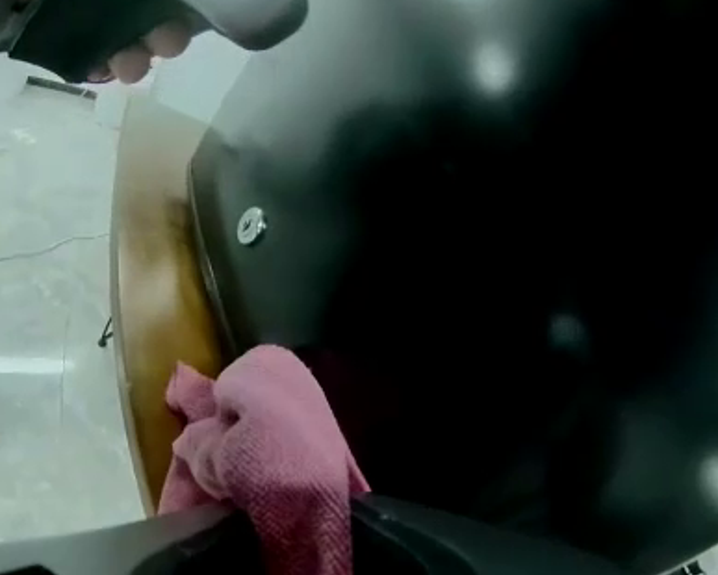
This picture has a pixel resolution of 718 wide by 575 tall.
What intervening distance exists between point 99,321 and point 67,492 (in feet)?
2.03

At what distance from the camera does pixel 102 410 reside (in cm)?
58.3

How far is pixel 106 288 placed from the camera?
2.871ft

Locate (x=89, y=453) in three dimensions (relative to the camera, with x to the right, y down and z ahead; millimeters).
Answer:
(-762, 442, 474)

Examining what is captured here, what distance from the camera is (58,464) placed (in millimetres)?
387

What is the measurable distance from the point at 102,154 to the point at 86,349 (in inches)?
62.75

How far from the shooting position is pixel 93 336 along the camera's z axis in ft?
2.34

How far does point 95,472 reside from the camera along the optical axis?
0.45 m

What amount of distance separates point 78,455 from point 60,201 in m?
1.30

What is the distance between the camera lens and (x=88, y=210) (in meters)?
1.05

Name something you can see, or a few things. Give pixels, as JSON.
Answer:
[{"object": "pink cloth", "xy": [271, 459]}]

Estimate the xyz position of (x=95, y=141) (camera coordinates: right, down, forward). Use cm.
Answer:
(-180.1, -119.6, 145.3)

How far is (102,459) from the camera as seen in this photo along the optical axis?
1.609 feet

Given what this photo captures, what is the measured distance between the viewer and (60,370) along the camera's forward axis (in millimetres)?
557
